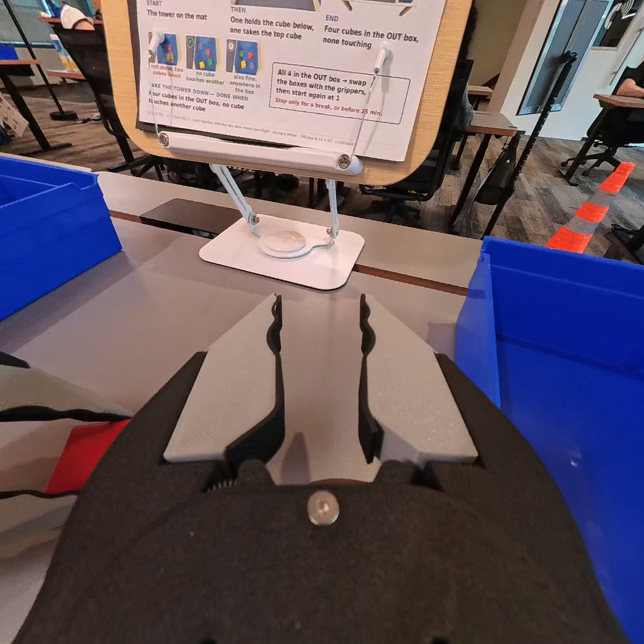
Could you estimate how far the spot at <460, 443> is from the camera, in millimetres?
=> 65 millimetres.
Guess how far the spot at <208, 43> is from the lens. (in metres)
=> 0.255 metres.
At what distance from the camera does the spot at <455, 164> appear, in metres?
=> 3.442 metres.
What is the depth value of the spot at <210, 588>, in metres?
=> 0.041 metres.
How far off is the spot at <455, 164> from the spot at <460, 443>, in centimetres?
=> 428.1 centimetres.
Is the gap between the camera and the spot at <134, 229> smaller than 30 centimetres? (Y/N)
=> N.
